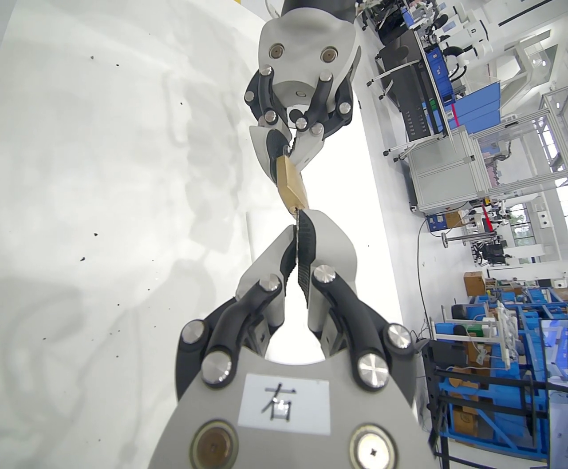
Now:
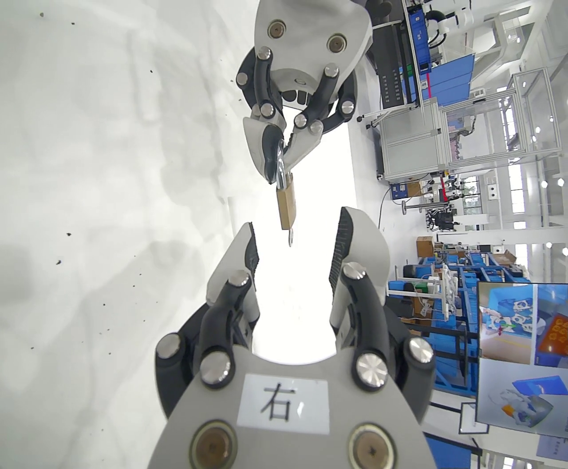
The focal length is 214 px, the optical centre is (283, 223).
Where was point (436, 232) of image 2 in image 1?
[486, 267]
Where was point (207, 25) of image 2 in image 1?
[231, 68]
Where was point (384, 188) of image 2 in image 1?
[419, 220]
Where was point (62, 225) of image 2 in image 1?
[92, 227]
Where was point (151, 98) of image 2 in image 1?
[180, 125]
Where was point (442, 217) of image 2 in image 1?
[491, 250]
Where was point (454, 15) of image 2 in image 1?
[472, 48]
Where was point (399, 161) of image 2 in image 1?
[432, 191]
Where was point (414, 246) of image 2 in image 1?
[461, 283]
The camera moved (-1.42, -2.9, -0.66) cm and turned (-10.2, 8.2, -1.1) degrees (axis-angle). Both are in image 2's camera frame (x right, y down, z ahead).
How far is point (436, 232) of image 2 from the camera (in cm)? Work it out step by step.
Match in image 1: (486, 267)
Lens distortion: too large to triangulate
Depth ≈ 554.3 cm
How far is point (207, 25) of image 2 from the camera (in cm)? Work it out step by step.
Match in image 1: (231, 68)
Lens distortion: too large to triangulate
Depth ≈ 24.3 cm
